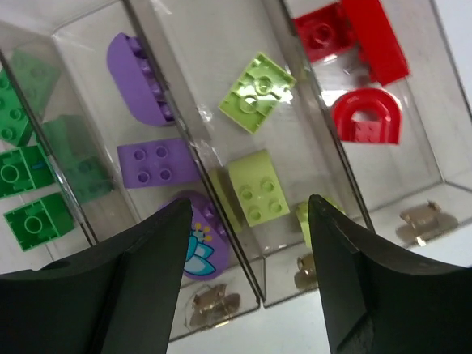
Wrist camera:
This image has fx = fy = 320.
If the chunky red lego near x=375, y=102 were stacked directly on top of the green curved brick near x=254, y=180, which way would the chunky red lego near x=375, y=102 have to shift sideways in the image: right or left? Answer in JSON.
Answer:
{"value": "left"}
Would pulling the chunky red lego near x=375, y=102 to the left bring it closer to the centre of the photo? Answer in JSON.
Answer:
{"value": "yes"}
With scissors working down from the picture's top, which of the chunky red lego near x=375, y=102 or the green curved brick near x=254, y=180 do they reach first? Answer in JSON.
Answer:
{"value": "the chunky red lego"}
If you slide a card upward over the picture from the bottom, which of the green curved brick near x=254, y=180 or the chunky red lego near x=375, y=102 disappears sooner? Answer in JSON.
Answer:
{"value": "the green curved brick"}
